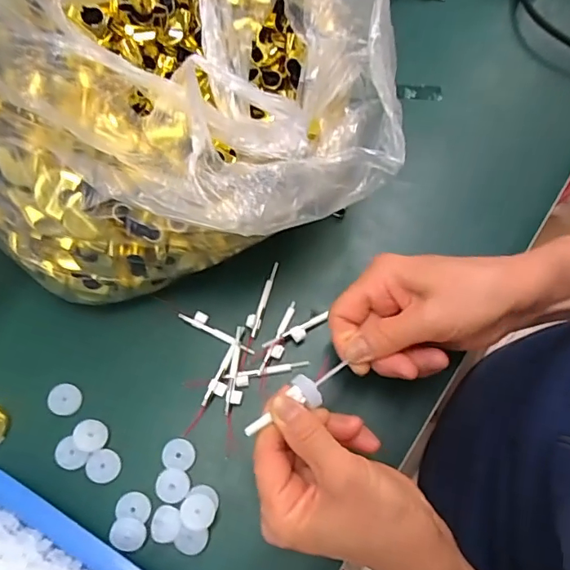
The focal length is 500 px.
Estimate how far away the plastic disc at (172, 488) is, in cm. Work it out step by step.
Endpoints: (172, 467), (172, 504)
Physical span ≈ 2.3 cm
Span in pixels = 504 - 467 = 37 px
Distance = focal length × physical span / span in pixels = 500 × 2.3 / 37 = 31.1 cm
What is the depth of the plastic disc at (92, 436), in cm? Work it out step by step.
Endpoints: (71, 436), (108, 436)
Physical span ≈ 2.4 cm
Span in pixels = 108 - 71 = 37 px
Distance = focal length × physical span / span in pixels = 500 × 2.4 / 37 = 32.4 cm
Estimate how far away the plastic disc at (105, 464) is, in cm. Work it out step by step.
Endpoints: (85, 465), (121, 465)
Physical span ≈ 2.4 cm
Span in pixels = 121 - 85 = 36 px
Distance = focal length × physical span / span in pixels = 500 × 2.4 / 36 = 33.3 cm
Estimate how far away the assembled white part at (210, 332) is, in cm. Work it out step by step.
Endpoints: (181, 313), (250, 353)
Physical span ≈ 5.6 cm
Span in pixels = √((250 - 181)² + (353 - 313)²) = 80 px
Distance = focal length × physical span / span in pixels = 500 × 5.6 / 80 = 35.0 cm
